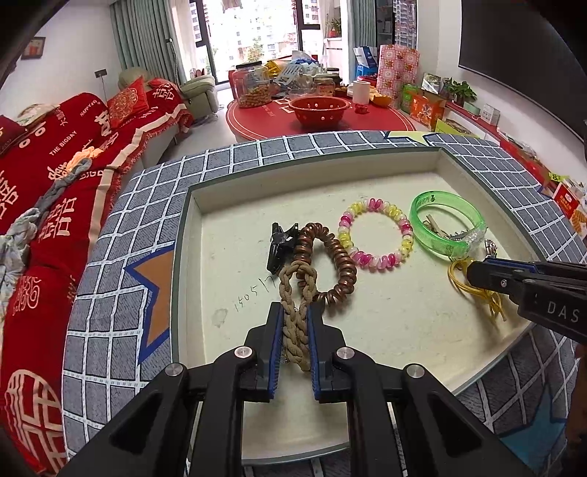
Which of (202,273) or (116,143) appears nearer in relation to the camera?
(202,273)

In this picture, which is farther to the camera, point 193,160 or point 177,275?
point 193,160

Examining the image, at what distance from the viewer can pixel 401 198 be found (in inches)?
8.00

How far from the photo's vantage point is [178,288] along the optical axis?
0.128 m

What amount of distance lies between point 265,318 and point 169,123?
5.825 ft

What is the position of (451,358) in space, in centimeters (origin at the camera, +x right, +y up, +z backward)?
(10.2, -7.0, -11.0)

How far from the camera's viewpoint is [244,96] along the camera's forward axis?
0.803 meters

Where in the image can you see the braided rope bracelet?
[295, 301]

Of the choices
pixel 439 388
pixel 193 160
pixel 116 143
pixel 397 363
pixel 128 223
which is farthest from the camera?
pixel 116 143

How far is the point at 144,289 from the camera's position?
0.164 m

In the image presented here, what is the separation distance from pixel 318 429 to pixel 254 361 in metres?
0.067

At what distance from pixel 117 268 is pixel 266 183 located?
0.585 feet

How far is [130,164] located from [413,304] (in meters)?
1.192

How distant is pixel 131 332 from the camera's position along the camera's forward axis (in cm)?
13.9

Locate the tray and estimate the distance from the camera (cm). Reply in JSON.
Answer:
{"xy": [371, 163], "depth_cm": 21.4}

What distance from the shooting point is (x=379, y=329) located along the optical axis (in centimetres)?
12.9

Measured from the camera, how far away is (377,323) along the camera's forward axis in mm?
132

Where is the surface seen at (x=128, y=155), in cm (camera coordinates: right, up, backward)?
(-83.0, 47.3, -81.8)

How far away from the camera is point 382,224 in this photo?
0.183 metres
